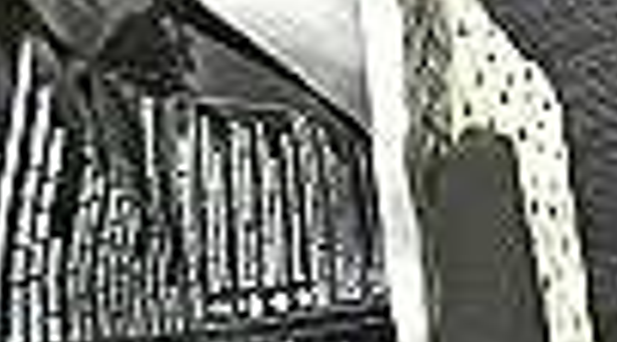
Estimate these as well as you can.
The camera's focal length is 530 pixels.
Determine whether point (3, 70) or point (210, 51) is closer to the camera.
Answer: point (3, 70)
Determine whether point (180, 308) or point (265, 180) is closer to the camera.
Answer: point (180, 308)
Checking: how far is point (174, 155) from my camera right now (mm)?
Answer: 159
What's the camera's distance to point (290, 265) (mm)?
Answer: 167
